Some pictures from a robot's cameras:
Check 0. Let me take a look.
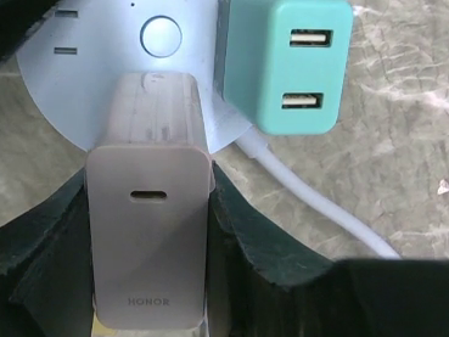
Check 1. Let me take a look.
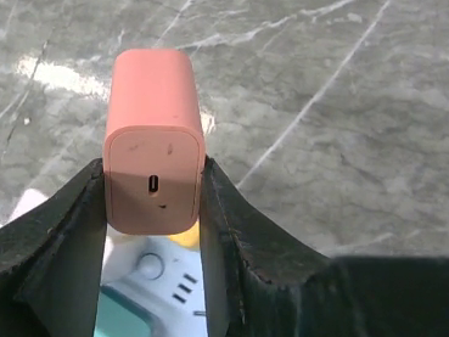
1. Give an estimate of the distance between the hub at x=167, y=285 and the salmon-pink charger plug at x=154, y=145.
about 14.7 centimeters
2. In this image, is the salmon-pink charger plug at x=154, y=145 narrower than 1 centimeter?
nope
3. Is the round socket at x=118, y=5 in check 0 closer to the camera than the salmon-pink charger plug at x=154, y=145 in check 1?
nope
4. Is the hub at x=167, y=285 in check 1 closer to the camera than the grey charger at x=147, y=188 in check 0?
nope
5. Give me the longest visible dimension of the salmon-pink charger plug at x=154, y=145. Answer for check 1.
about 5.9 centimeters
